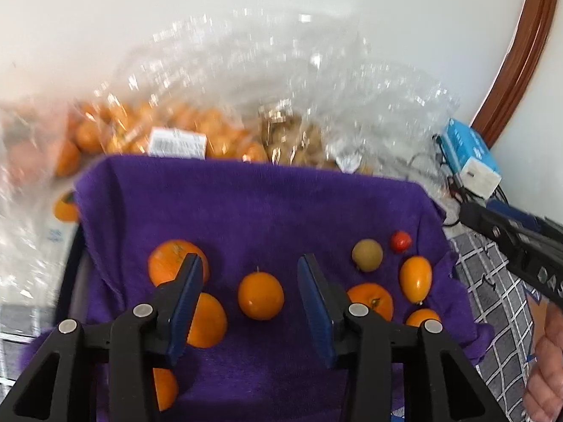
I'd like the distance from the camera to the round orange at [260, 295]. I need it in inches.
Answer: About 6.2 inches.
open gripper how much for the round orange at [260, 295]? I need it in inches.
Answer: About 1.2 inches.
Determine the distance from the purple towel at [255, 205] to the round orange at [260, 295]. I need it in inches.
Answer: About 3.6 inches.
